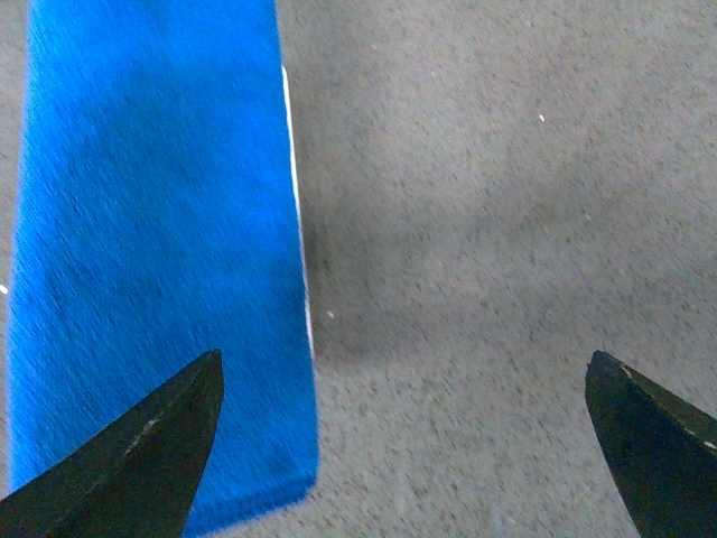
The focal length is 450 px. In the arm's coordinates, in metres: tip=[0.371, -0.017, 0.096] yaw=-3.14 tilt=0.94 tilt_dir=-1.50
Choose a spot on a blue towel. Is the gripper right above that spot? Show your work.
Blue towel: pixel (158, 234)
Spot straight below the gripper: (392, 434)
Offset right in the picture ≈ -0.090 m
Offset up in the picture ≈ 0.060 m
Picture right, in the arm's axes = (cos(yaw), sin(yaw)) = (cos(-3.14), sin(-3.14)) = (-1.000, -0.002)
Picture up, in the arm's axes = (-sin(yaw), cos(yaw)) = (0.002, -1.000)
Move = offset right × picture right + offset up × picture up = -0.090 × (-1.000, -0.002) + 0.060 × (0.002, -1.000) = (0.090, -0.060) m
New position = tip + move = (0.371, -0.017) + (0.090, -0.060) = (0.461, -0.077) m
Length of the move = √(0.090² + (-0.060)²) = 0.108 m
Lined up (within 0.02 m)? 0.108 ≥ 0.02, so no
